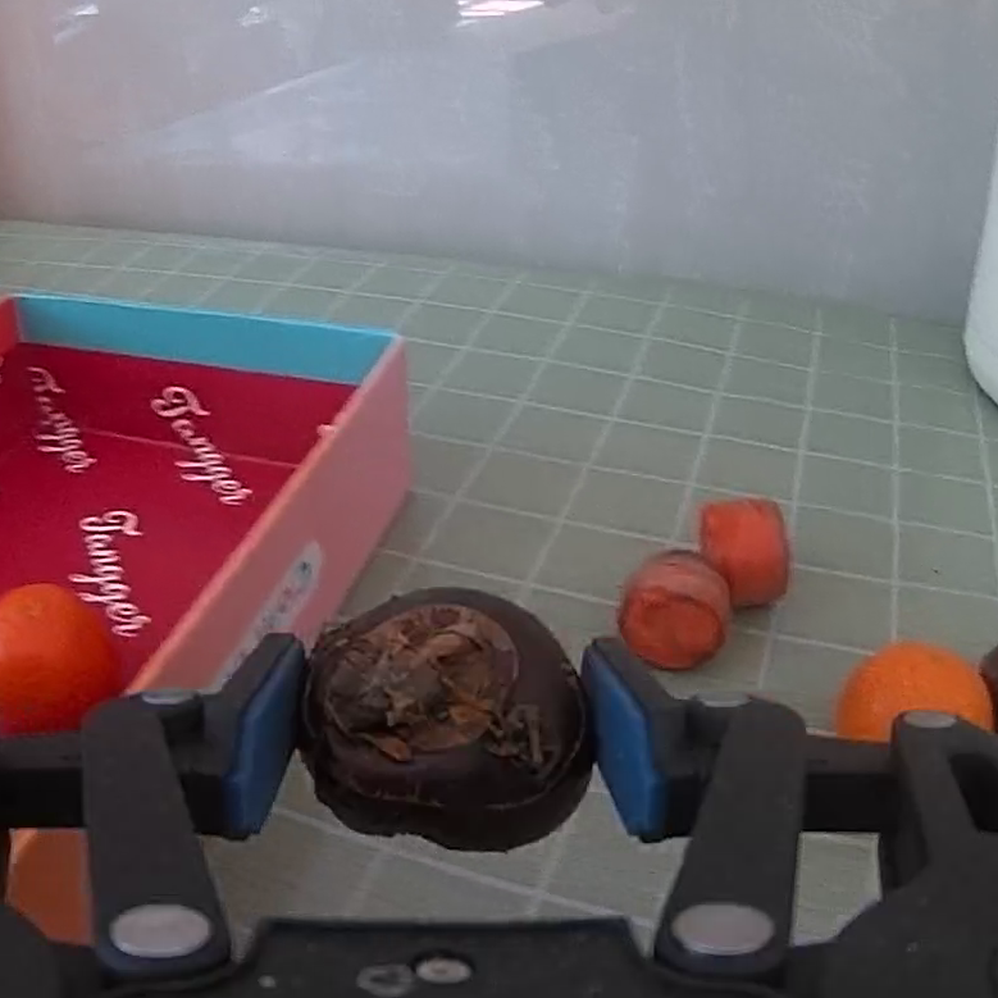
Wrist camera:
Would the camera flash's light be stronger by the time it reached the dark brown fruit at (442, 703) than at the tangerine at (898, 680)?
yes

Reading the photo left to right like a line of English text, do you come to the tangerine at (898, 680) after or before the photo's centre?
after

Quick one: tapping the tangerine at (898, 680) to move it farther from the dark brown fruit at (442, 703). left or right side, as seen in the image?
left

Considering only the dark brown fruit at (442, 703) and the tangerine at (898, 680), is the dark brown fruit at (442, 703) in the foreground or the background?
the foreground

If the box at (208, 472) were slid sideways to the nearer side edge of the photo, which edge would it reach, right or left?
left

